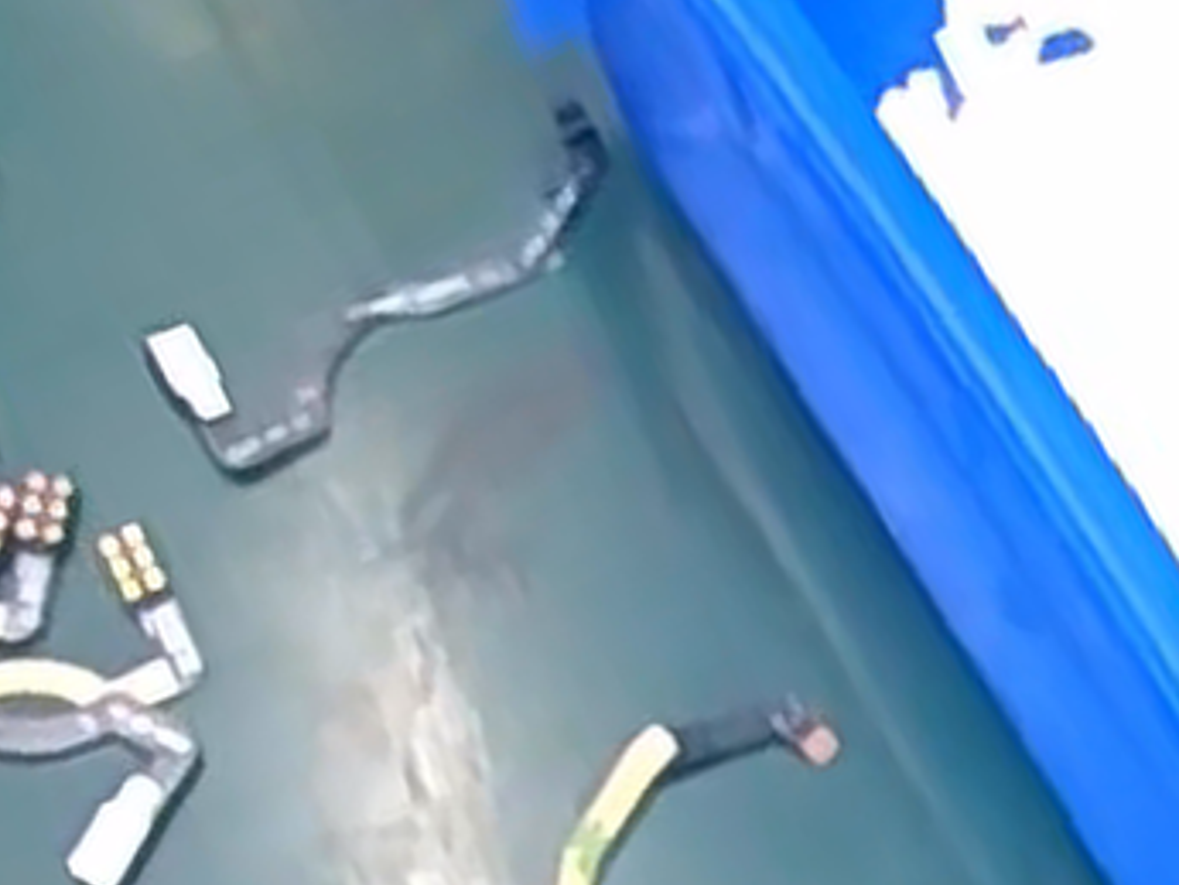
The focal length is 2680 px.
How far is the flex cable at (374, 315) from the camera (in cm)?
27.6
